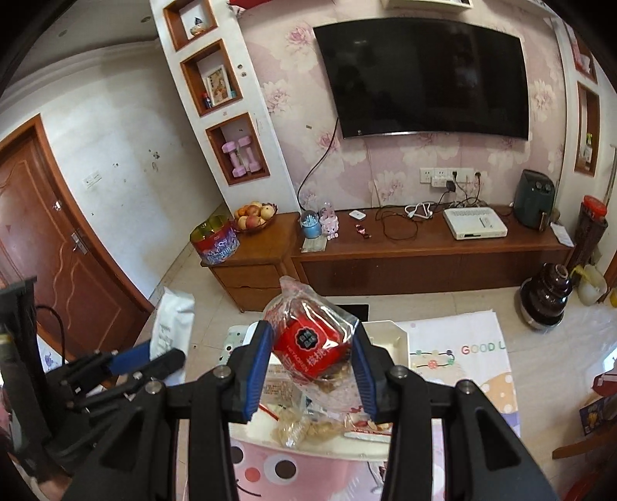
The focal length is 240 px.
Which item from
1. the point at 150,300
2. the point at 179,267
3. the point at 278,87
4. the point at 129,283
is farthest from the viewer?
the point at 179,267

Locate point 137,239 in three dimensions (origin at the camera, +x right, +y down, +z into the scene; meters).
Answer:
(-1.540, -0.233, 1.701)

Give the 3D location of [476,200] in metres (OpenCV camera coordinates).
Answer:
(0.987, -0.381, 1.100)

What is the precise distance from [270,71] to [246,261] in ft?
3.283

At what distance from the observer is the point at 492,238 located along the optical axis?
0.926 m

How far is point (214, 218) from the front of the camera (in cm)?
123.0

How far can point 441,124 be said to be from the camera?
0.864m

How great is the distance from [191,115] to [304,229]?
36.87 inches

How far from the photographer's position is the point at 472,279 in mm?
1084

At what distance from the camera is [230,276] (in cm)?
124.1

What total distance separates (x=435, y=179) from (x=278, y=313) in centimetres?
133.0

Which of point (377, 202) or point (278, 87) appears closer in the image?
point (278, 87)

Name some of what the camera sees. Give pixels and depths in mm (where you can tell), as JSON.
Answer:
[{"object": "clear wrapper", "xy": [310, 348]}, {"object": "TV", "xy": [420, 77], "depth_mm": 727}, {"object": "brown door", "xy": [50, 239]}]

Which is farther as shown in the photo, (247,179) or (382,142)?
(247,179)

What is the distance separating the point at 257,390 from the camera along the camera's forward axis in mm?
76

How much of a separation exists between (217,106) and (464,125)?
4.132 feet

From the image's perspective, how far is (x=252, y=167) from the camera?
1251 mm

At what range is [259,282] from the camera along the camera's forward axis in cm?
122.8
